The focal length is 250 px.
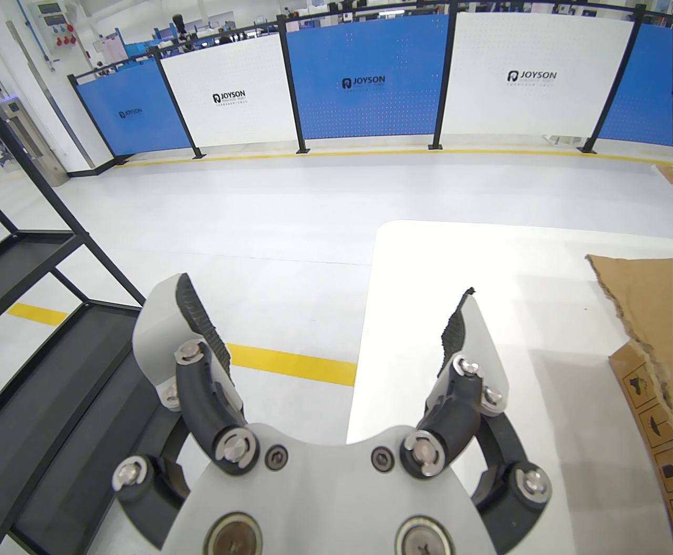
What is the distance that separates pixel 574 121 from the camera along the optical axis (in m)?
2.040

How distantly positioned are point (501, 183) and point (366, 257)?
1.316 m

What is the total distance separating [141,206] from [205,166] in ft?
2.882

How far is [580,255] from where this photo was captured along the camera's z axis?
384mm

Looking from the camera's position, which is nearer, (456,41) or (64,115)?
(456,41)

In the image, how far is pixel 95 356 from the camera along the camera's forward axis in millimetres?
804

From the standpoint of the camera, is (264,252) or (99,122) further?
(99,122)

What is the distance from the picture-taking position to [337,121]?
99.50 inches

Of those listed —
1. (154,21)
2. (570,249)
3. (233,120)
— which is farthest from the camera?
(154,21)

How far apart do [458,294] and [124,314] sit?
3.645 ft

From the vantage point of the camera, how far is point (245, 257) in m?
1.583

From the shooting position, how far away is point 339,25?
200.1 cm

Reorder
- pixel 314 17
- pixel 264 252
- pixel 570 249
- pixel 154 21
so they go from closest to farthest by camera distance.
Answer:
pixel 570 249, pixel 264 252, pixel 314 17, pixel 154 21

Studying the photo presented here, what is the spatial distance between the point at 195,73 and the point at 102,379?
3080mm

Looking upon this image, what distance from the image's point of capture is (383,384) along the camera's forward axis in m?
0.278

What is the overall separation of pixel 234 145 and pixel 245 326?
8.746 ft

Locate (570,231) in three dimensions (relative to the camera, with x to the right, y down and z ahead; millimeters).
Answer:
(433, -89, 423)

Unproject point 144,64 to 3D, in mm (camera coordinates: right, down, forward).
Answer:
(-1961, -2333, 2497)

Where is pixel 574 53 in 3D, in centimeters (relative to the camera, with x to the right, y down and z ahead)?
(197.9, -182.3, 172.3)

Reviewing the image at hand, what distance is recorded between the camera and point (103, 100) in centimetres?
285.8

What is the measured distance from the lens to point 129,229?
2.007m

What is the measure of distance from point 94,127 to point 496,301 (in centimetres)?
485.6

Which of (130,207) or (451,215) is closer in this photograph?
(451,215)
